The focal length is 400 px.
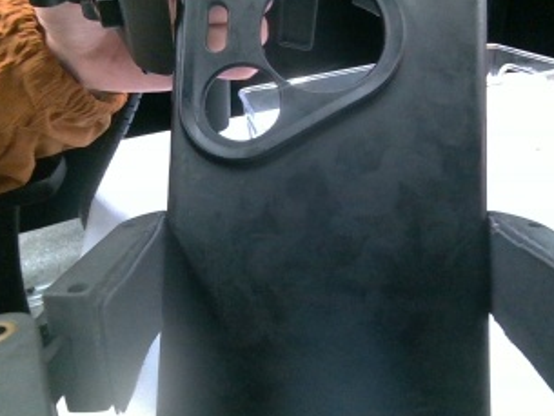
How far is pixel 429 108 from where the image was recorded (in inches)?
3.11

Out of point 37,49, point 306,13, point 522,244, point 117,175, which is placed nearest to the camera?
point 522,244

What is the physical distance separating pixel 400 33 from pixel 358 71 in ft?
0.97

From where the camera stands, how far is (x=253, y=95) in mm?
339

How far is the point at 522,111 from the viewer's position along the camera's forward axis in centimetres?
31.2

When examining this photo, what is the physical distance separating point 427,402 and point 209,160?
65 millimetres

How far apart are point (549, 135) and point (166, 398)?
0.41 meters

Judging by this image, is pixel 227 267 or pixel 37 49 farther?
pixel 37 49

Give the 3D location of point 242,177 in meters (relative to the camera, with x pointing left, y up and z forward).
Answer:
(0.007, 0.006, 0.078)

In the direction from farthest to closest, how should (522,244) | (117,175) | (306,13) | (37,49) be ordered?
(117,175) → (37,49) → (306,13) → (522,244)

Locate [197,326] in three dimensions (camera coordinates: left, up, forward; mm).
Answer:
(16, -24, 80)

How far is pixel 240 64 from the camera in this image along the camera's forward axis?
81mm

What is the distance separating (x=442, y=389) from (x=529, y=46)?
4.431 feet

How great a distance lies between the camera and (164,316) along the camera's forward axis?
0.08 m

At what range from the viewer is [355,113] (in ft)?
0.26

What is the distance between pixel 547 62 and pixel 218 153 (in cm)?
34.3

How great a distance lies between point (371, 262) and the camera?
7.8 centimetres

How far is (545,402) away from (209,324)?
0.542 ft

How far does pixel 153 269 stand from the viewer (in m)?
0.08

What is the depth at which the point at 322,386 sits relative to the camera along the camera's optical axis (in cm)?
7.7

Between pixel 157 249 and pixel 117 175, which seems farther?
pixel 117 175

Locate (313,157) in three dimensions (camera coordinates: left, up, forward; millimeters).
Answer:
(-7, 10, 78)
